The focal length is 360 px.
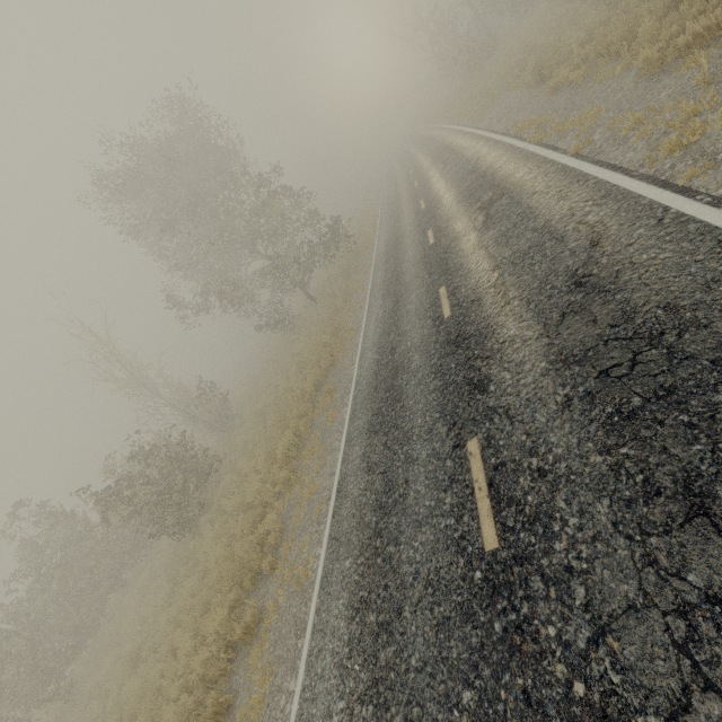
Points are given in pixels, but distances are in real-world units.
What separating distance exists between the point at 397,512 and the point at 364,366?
550 centimetres

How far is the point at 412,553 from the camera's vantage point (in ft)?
15.4

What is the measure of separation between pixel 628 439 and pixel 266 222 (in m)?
21.1

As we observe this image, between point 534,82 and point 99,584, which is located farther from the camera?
point 99,584

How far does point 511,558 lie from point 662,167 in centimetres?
609

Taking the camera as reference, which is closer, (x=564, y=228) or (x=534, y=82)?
(x=564, y=228)

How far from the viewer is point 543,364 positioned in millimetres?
4766

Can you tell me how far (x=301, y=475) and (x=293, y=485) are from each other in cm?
37

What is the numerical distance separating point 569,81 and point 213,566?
18.1 m

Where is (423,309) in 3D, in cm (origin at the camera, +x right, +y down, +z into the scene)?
(158, -130, 913)

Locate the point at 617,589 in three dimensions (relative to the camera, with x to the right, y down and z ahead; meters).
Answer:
(1.98, 1.76, 2.78)

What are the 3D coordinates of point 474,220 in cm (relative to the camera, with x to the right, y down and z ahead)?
(313, -388, 996)

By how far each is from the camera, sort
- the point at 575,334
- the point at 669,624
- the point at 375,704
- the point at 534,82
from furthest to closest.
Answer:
the point at 534,82 > the point at 575,334 > the point at 375,704 > the point at 669,624

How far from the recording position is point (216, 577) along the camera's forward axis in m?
9.99

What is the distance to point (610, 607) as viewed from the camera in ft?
9.02

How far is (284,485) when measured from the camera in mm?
10227

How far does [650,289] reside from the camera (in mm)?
4188

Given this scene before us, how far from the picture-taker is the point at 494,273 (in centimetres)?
727

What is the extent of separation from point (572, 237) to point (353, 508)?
5.97 metres

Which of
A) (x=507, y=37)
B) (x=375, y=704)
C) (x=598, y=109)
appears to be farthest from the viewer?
(x=507, y=37)

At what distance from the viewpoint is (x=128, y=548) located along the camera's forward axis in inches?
765

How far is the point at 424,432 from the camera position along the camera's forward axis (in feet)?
19.7

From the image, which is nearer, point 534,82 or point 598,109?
point 598,109
